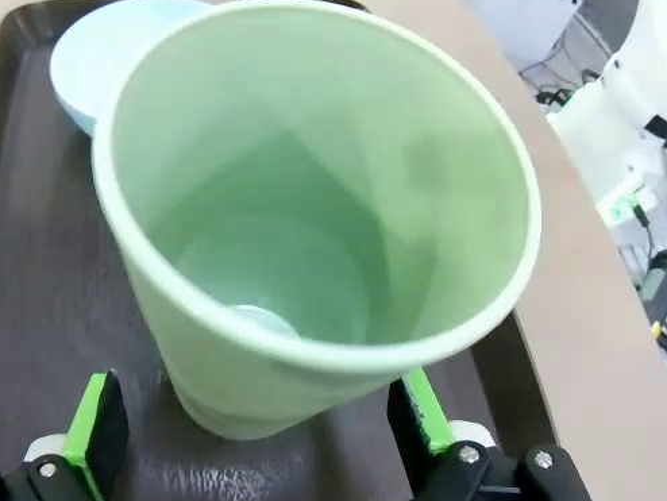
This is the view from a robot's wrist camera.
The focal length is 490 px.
the cup located at 316,207/the spot at pixel 554,231 farther from lens: The spot at pixel 554,231
the spot at pixel 458,497 or the spot at pixel 170,403 farther away: The spot at pixel 170,403
lens-to-spot at pixel 439,146 distance: 5 inches
